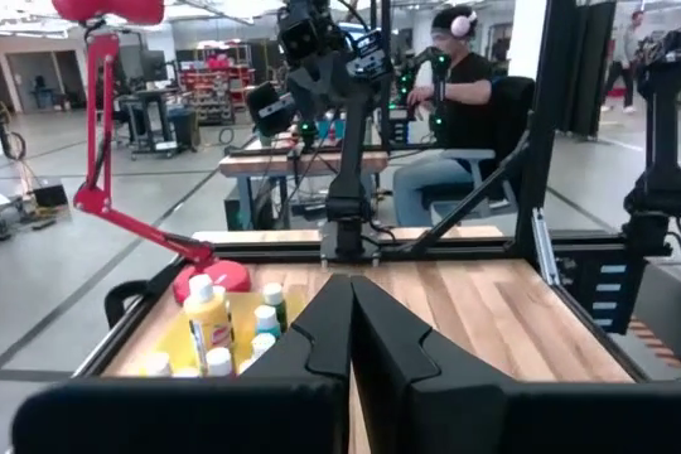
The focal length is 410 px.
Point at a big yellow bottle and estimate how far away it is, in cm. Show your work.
Position in the image: (204, 303)
Endpoints: (189, 327), (227, 317)
Size in the image = sqrt((227 - 189)^2 + (327 - 317)^2) = 39 px
Real size: about 4.5 cm
Distance = focal length * real size / size in the image = 410 * 4.5 / 39 = 47.3 cm
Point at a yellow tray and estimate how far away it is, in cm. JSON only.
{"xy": [182, 360], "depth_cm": 59.5}
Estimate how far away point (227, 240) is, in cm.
100.3
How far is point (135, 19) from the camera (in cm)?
58.6
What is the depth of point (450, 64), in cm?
214.9
